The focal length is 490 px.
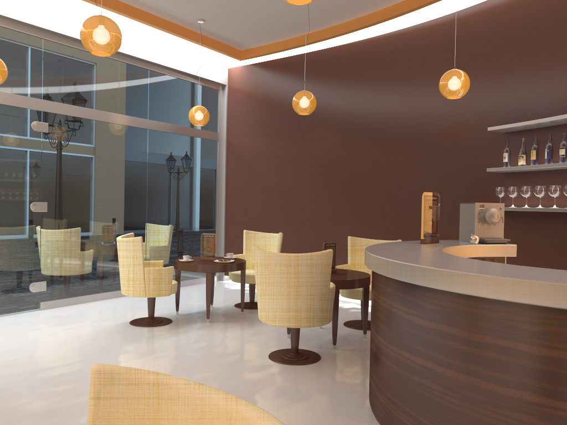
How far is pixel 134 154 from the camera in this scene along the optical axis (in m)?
7.28

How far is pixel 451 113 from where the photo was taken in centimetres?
606

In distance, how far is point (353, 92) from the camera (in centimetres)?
720

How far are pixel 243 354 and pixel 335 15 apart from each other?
4.72 m

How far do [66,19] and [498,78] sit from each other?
533cm

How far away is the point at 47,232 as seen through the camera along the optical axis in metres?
6.23

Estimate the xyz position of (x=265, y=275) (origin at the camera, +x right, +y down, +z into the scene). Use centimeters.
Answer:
(-15, 54, 421)

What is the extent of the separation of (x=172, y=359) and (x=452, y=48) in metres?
4.83

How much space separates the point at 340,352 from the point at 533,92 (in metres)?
3.36

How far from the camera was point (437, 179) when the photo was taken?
20.4ft

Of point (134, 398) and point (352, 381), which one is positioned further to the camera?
point (352, 381)

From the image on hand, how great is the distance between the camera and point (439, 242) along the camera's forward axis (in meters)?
4.06

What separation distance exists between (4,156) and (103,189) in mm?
1379

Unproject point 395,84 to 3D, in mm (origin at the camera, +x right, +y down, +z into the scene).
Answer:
(1531, -1751, 6706)

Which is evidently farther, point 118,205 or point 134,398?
point 118,205

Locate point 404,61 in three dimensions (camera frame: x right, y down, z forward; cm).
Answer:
(163, -204, 661)

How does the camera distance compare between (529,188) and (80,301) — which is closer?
(529,188)

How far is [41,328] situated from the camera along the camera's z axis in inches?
209

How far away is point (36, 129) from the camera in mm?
6069

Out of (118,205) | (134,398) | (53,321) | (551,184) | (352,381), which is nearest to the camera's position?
(134,398)

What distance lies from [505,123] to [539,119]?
402mm

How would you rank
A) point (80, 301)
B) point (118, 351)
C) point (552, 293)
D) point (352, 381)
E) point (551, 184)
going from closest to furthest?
point (552, 293) < point (352, 381) < point (118, 351) < point (551, 184) < point (80, 301)

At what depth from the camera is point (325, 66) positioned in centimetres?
753
